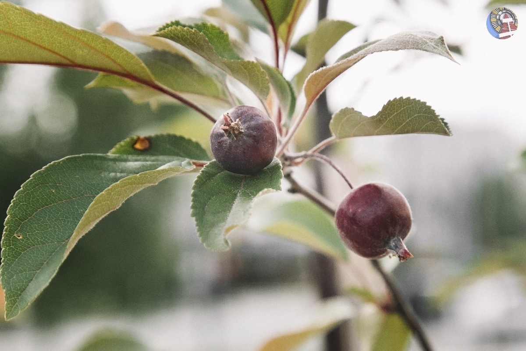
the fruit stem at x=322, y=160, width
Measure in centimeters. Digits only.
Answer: 0.2
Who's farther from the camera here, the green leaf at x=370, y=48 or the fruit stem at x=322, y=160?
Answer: fruit stem
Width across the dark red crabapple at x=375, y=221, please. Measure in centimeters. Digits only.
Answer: 2.6
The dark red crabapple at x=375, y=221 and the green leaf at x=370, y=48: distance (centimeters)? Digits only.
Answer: 5.8
